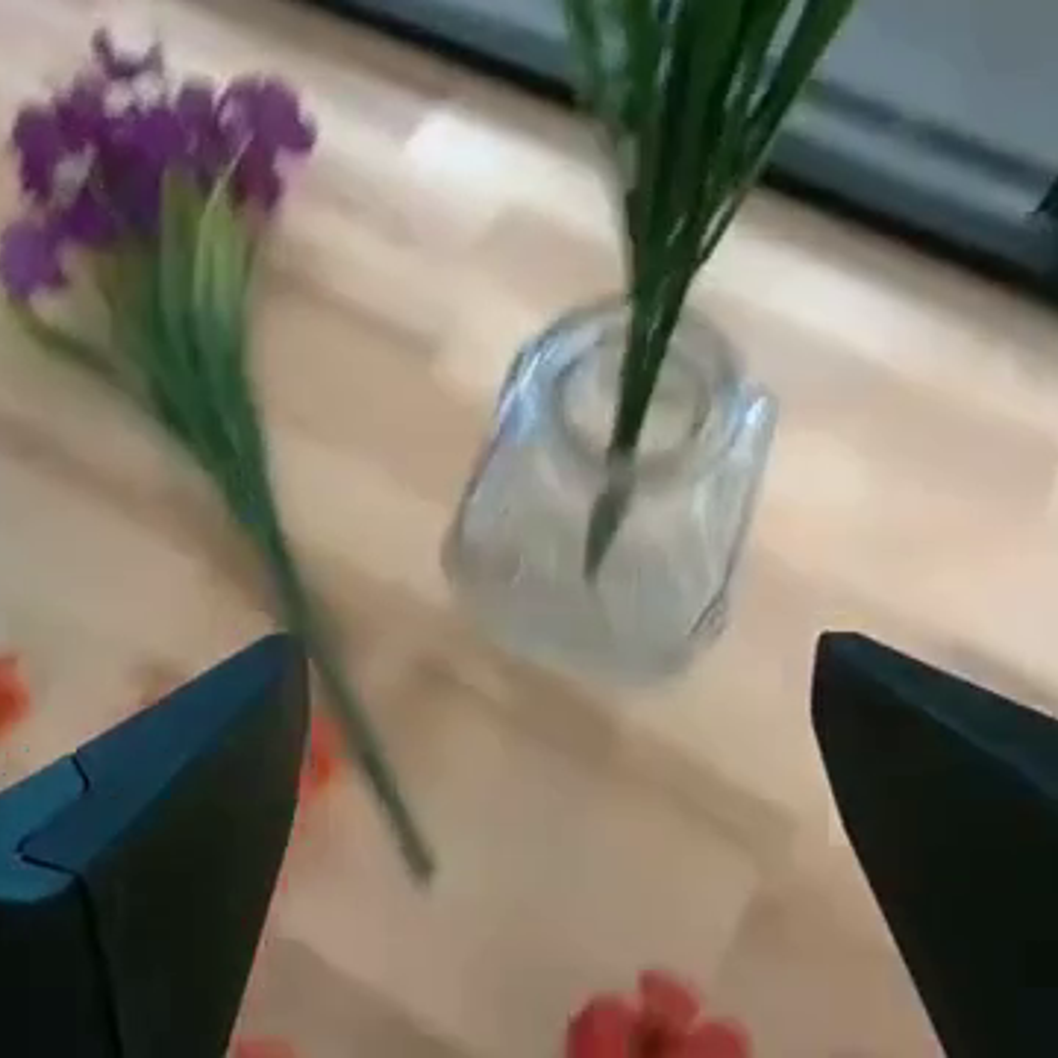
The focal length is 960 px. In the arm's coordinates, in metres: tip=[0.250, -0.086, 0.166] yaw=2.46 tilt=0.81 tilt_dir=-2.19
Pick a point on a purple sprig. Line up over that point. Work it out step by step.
Purple sprig: at (163, 204)
Spot straight below the gripper: (570, 861)
Gap right in the picture ≈ -0.139 m
Gap up in the picture ≈ 0.219 m
Picture right, in the arm's axes = (cos(yaw), sin(yaw)) = (cos(2.46), sin(2.46)) = (-0.777, 0.630)
Picture up, in the arm's axes = (-sin(yaw), cos(yaw)) = (-0.630, -0.777)
Move = gap right × picture right + gap up × picture up = -0.139 × (-0.777, 0.630) + 0.219 × (-0.630, -0.777) = (-0.030, -0.258) m
Target = tip + move = (0.250, -0.086) + (-0.030, -0.258) = (0.220, -0.344) m
Length of the move = √((-0.030)² + (-0.258)²) = 0.260 m
Lined up before the move (within 0.02 m)? 0.260 ≥ 0.02, so no
